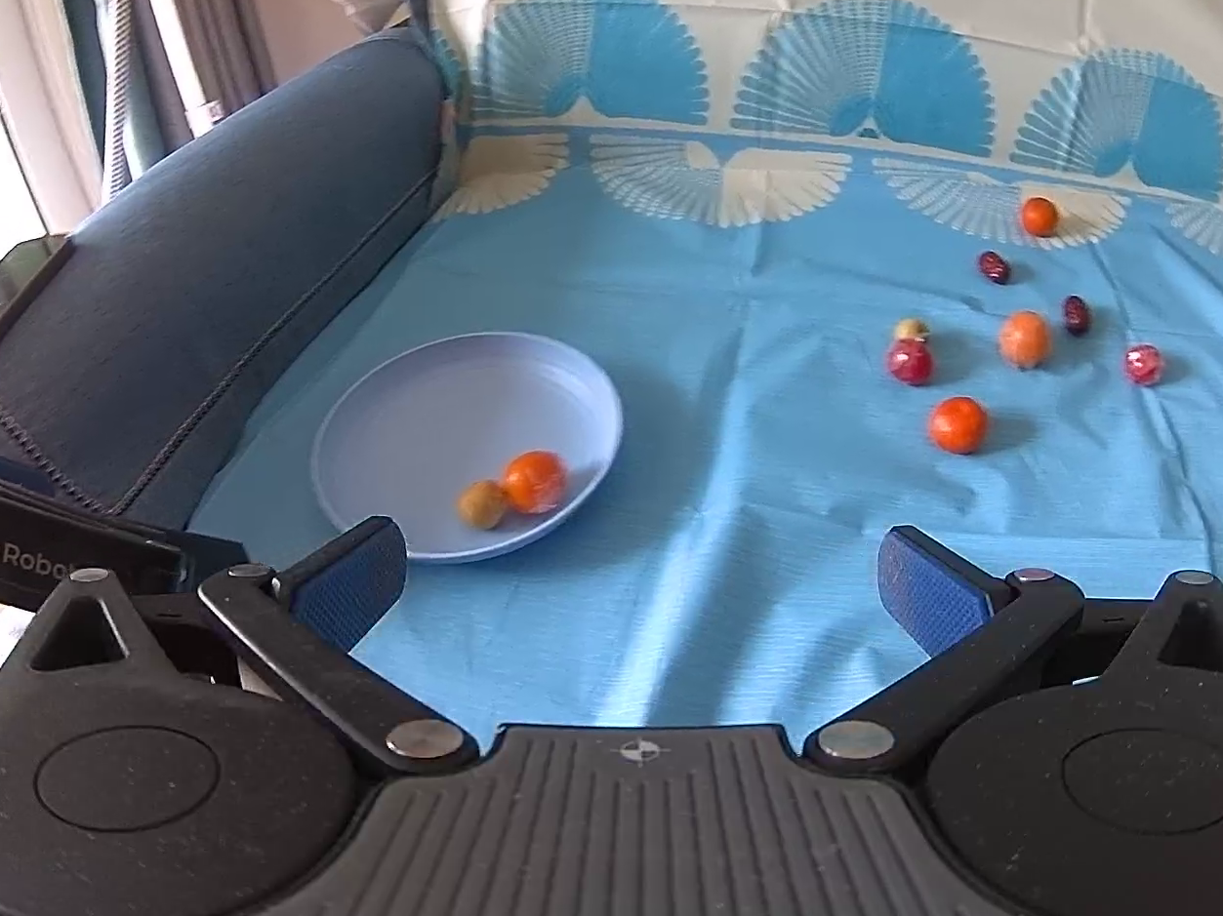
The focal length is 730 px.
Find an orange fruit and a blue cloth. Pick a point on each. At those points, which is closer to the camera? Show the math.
Orange fruit: at (532, 479), depth ≈ 40.1 cm
Blue cloth: at (711, 589), depth ≈ 35.9 cm
Depths: 35.9 < 40.1
Closer to the camera: blue cloth
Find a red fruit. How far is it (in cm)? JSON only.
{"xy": [912, 365], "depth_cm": 46.5}
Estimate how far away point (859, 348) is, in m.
0.51
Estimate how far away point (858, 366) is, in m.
0.49
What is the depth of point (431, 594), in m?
0.38
